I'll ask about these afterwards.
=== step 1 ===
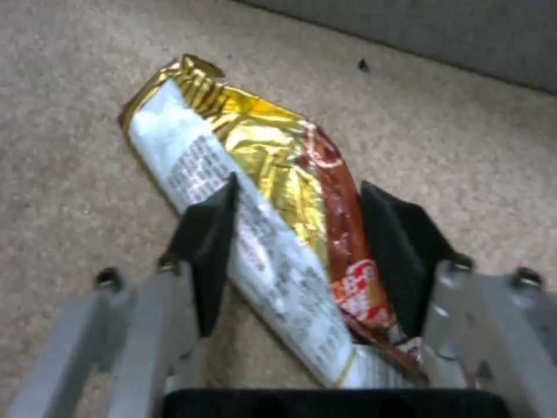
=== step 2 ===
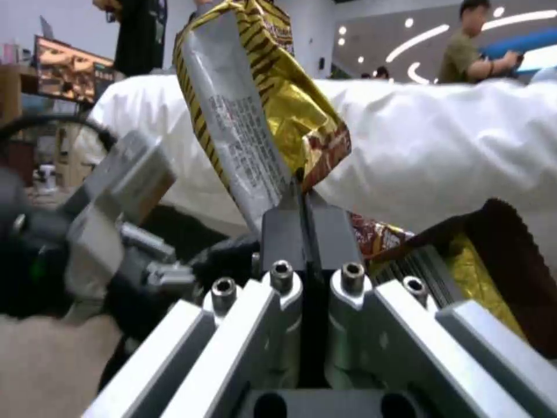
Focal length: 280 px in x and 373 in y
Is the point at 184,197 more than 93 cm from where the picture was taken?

nope

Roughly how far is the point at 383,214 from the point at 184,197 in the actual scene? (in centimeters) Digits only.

34.3

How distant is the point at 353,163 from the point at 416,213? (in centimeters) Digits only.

8.3

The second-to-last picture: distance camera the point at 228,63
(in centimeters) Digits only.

29.3

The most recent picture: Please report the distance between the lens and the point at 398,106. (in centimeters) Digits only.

34.4

